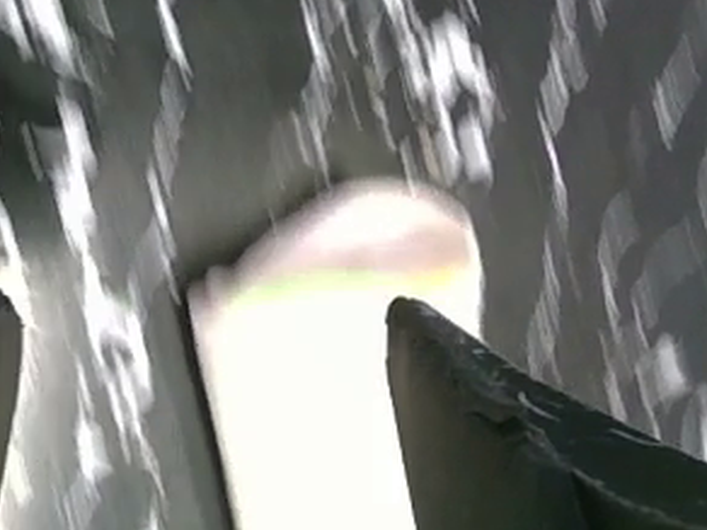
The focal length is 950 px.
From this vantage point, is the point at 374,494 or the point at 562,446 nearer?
the point at 562,446

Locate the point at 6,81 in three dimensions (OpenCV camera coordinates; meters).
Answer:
(-0.087, -0.046, 0.225)

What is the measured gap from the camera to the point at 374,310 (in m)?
0.253

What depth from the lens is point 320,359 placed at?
0.831ft

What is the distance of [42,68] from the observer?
0.751 feet

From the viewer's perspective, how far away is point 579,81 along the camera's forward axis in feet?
1.035

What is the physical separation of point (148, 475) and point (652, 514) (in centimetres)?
21.7

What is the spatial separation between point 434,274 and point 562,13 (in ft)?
0.341

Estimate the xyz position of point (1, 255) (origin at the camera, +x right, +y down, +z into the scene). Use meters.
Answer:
(-0.091, -0.002, 0.234)

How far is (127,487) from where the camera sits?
0.878ft

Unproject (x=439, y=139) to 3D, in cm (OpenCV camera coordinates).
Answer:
(2.6, -3.9, 29.3)

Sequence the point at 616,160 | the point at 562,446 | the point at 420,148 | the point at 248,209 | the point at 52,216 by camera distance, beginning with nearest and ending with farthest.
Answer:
the point at 562,446, the point at 52,216, the point at 248,209, the point at 420,148, the point at 616,160

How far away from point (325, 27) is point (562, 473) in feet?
0.659

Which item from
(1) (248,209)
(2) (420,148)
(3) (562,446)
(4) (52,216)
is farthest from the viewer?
(2) (420,148)

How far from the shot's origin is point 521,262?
1.052 ft

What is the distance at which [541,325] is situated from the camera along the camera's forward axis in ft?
1.085

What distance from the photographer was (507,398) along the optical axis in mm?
106

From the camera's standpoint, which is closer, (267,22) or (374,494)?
(267,22)

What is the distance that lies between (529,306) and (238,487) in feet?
0.384

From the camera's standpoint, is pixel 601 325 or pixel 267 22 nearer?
pixel 267 22

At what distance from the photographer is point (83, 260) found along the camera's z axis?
246 mm

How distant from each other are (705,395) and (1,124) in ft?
0.916

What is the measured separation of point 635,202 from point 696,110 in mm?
40
